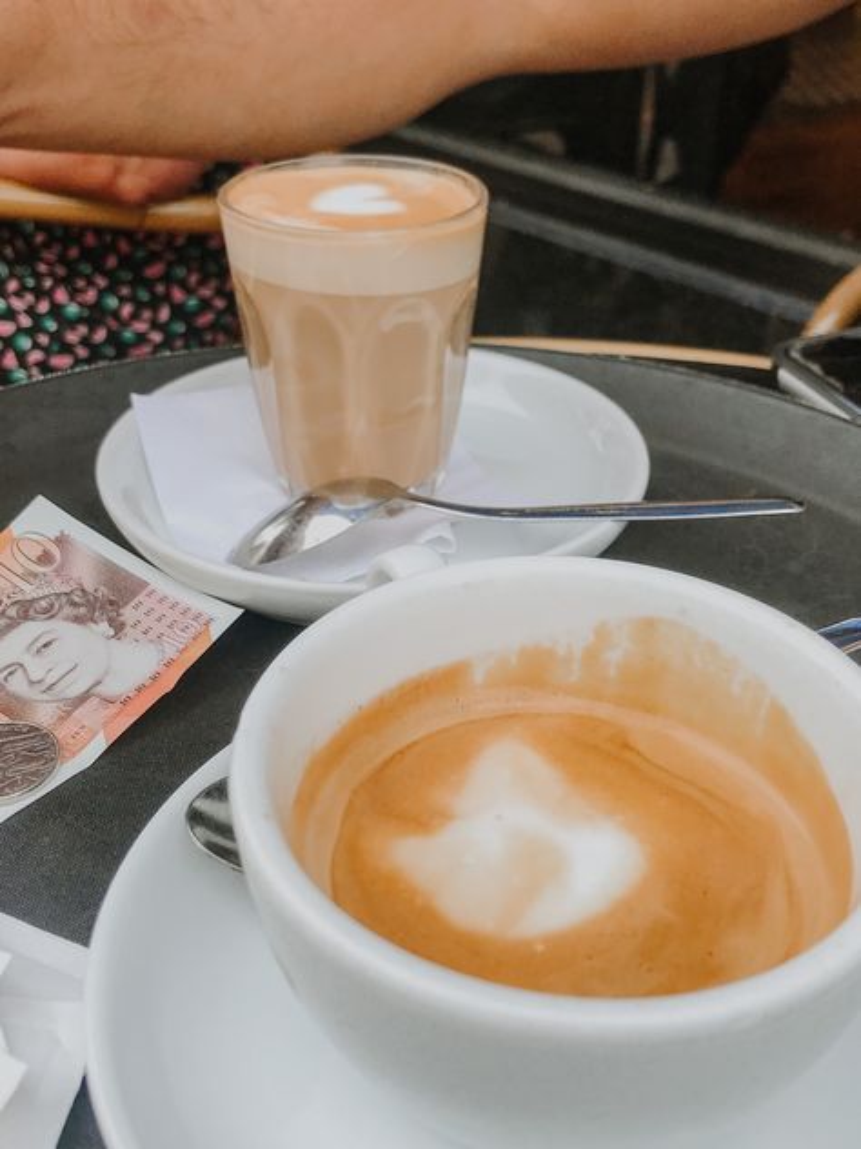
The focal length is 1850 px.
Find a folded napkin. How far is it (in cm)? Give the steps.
Position in the image: (249, 486)
Endpoints: (144, 446), (453, 544)
Size in the image = √((453 - 144)² + (544 - 446)²) = 324 px
Real size ≈ 8.6 cm
Distance = focal length × real size / size in the image = 1850 × 8.6 / 324 = 49.1 cm
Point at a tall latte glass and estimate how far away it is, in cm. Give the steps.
Position in the image: (355, 311)
Endpoints: (347, 155), (366, 475)
Size in the image = √((366 - 347)² + (475 - 155)²) = 321 px
Real size ≈ 8.5 cm
Distance = focal length × real size / size in the image = 1850 × 8.5 / 321 = 49.0 cm
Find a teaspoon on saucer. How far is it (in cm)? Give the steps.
Position in the image: (393, 500)
Endpoints: (229, 555), (796, 500)
Size in the image = √((796 - 229)² + (555 - 500)²) = 570 px
Real size ≈ 14.1 cm
Distance = focal length × real size / size in the image = 1850 × 14.1 / 570 = 45.8 cm
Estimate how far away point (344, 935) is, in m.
0.304
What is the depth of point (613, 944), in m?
0.325
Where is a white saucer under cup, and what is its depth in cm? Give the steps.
Position in the image: (494, 431)
Endpoints: (118, 524), (642, 442)
Size in the image = √((642 - 118)² + (524 - 442)²) = 530 px
Real size ≈ 14.3 cm
Distance = focal length × real size / size in the image = 1850 × 14.3 / 530 = 49.9 cm
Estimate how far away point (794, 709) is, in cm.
34.4
